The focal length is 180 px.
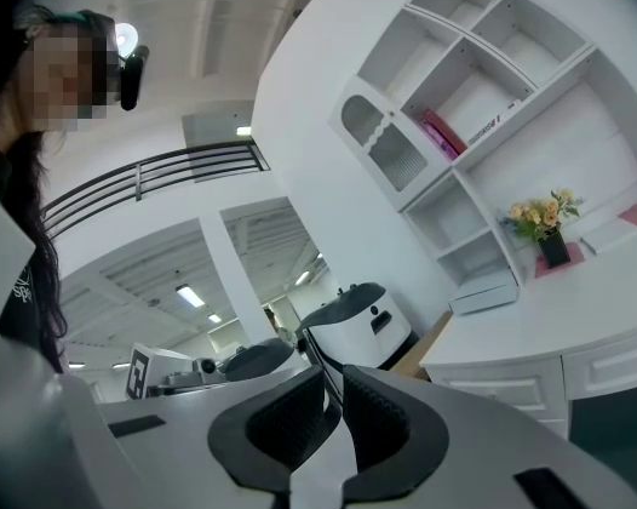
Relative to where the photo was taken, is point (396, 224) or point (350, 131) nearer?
point (350, 131)

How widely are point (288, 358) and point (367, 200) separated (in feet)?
3.570

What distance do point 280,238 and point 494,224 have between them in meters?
3.420

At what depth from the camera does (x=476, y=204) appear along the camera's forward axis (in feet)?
1.666

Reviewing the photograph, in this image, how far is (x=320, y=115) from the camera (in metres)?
1.328

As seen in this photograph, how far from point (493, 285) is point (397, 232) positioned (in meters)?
0.694

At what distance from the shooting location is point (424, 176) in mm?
630

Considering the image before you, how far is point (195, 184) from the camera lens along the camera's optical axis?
1.909 m

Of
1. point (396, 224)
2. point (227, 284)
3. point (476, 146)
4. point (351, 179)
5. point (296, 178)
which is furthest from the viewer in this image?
point (296, 178)

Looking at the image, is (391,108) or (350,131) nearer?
(391,108)

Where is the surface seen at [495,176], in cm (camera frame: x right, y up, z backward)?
(75.9, 37.3, -56.5)

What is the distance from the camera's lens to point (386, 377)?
75 millimetres

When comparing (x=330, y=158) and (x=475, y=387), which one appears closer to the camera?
(x=475, y=387)

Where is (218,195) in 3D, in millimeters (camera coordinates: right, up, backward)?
(-1126, 672, -1945)

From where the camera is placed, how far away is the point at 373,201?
3.932ft

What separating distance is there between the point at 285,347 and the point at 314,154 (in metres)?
1.527

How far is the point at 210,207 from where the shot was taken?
1839 millimetres

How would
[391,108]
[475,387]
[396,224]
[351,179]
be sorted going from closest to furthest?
[475,387]
[391,108]
[396,224]
[351,179]

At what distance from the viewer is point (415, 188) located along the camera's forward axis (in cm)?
67.7

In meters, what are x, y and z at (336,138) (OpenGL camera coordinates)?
(0.115, 0.883, -1.287)

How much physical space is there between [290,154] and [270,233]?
163.5 cm

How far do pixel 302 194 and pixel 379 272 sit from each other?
1171 millimetres

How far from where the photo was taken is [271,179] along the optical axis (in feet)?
7.644
